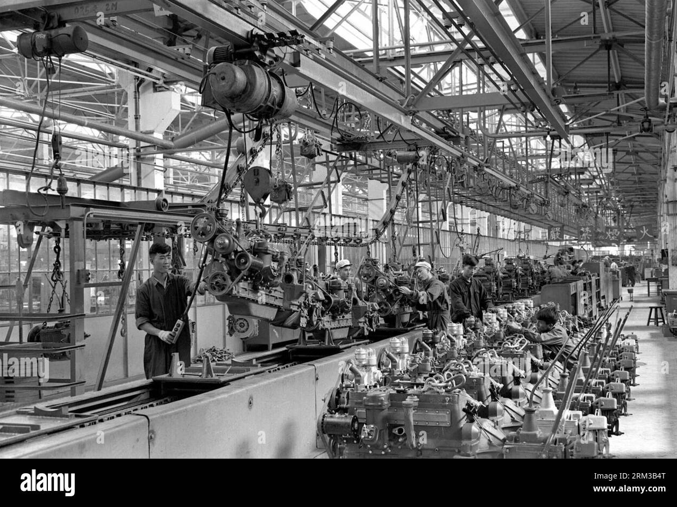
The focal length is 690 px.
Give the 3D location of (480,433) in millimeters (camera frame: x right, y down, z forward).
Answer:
(769, 978, 3737)

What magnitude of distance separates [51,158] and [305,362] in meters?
13.4

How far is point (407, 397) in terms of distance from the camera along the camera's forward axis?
3.73 metres

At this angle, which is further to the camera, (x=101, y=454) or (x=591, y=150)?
(x=591, y=150)

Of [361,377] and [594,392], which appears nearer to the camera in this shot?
[361,377]

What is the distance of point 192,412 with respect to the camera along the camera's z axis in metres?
3.68

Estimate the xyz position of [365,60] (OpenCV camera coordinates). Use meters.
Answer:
(0.36, -2.56, 9.15)

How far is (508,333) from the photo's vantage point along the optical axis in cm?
681

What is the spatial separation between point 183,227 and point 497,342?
3972mm

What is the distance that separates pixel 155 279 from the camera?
527 cm

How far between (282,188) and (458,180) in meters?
7.67

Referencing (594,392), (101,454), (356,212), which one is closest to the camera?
(101,454)

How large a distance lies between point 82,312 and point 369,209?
13.7 meters

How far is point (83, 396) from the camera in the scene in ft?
12.6

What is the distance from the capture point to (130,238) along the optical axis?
8.74 m

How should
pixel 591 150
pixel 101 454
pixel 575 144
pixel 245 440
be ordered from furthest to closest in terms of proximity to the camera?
1. pixel 575 144
2. pixel 591 150
3. pixel 245 440
4. pixel 101 454

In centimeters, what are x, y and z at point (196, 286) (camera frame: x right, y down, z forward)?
(-89, 21, 434)

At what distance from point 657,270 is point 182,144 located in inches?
818

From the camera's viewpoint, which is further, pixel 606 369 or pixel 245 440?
pixel 606 369

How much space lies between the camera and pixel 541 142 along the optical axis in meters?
22.6

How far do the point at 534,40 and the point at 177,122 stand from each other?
14.9m

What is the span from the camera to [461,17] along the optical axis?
5.46 m

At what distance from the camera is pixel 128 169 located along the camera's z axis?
13003 mm
